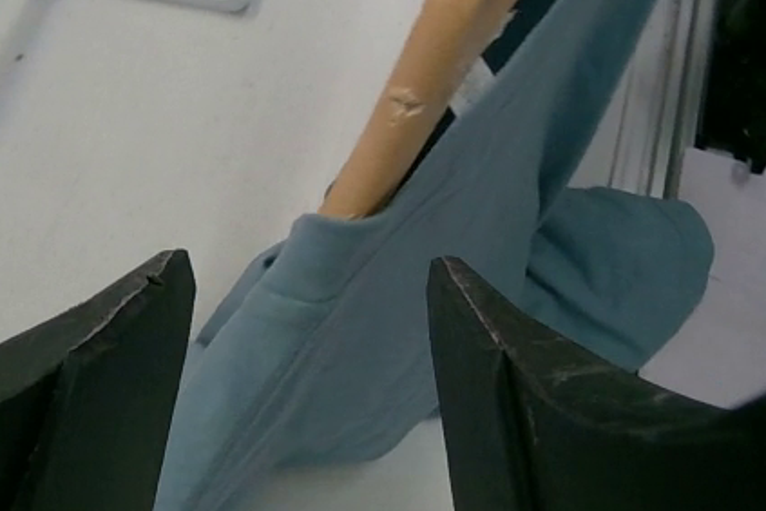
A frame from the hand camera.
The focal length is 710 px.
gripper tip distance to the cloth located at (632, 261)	39 centimeters
